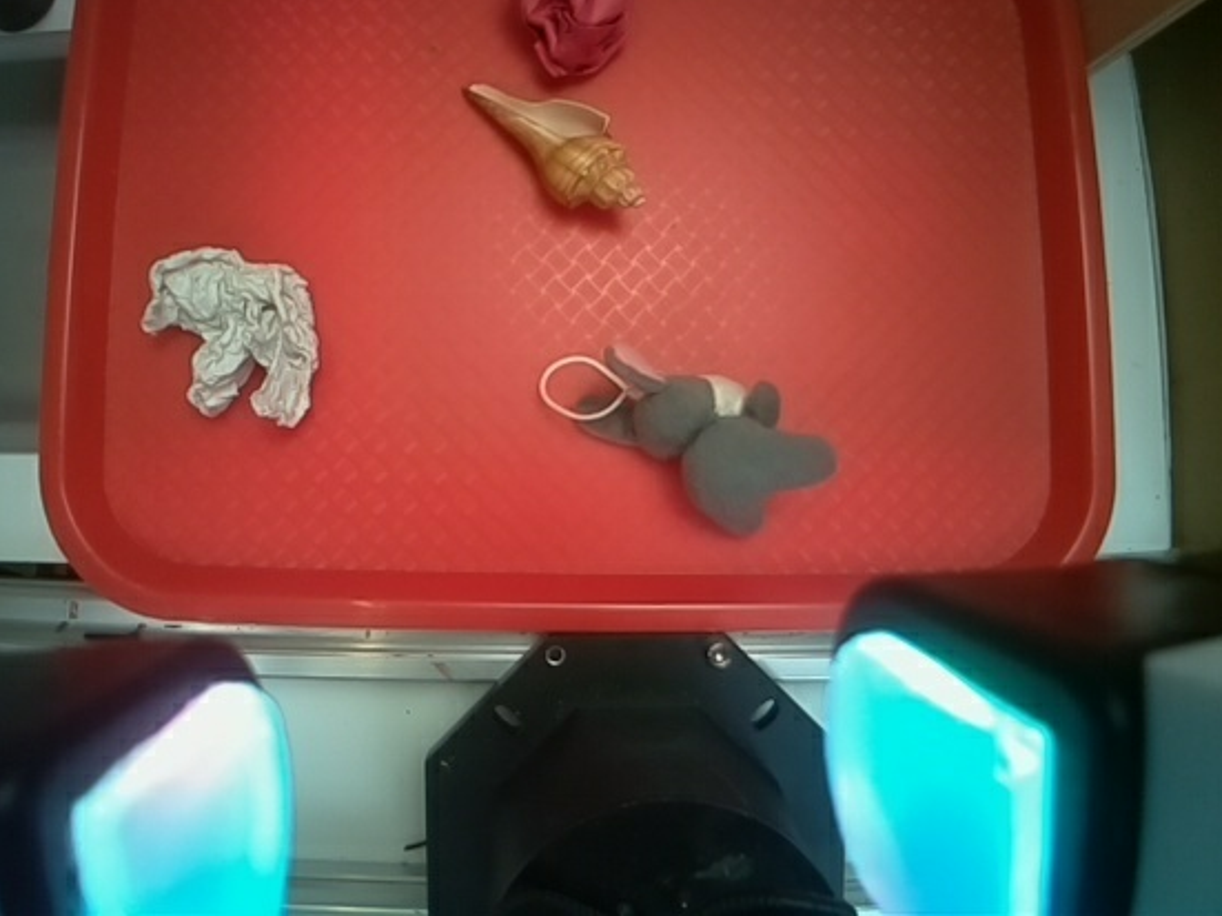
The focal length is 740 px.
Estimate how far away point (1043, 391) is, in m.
0.284
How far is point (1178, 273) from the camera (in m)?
0.289
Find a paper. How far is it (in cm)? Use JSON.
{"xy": [251, 311], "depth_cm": 25.8}
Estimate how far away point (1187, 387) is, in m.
0.285
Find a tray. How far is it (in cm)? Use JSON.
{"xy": [843, 94], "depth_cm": 29.2}
